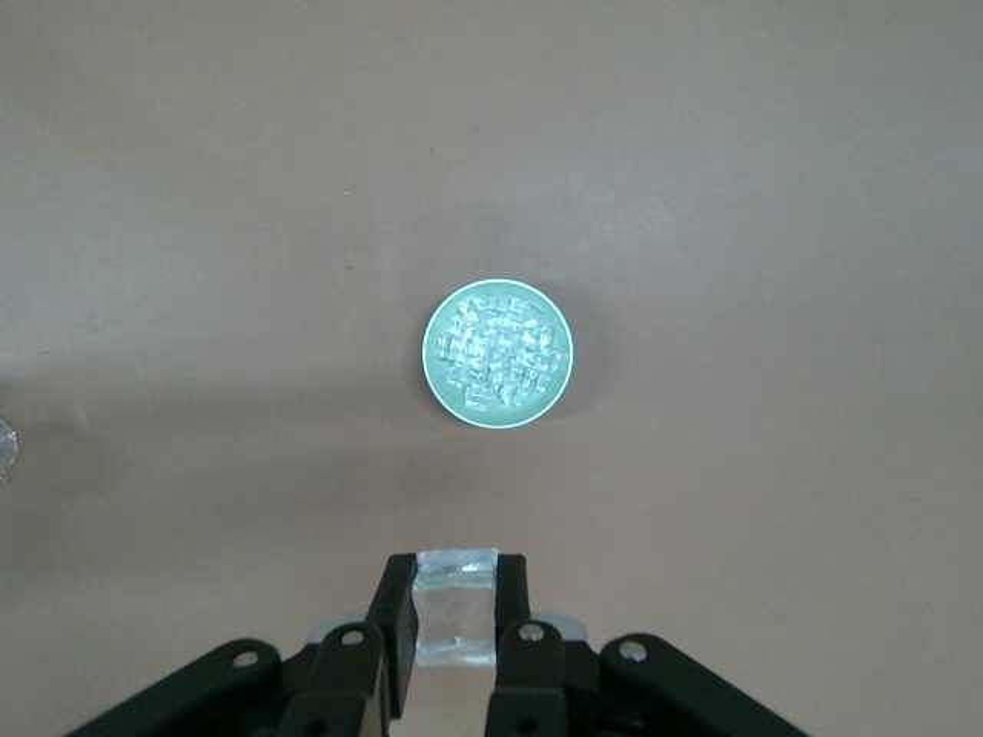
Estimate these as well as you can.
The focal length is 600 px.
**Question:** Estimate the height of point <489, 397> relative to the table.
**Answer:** 2.4 centimetres

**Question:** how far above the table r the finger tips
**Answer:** 42.4 centimetres

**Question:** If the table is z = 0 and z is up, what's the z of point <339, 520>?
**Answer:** 0.0 centimetres

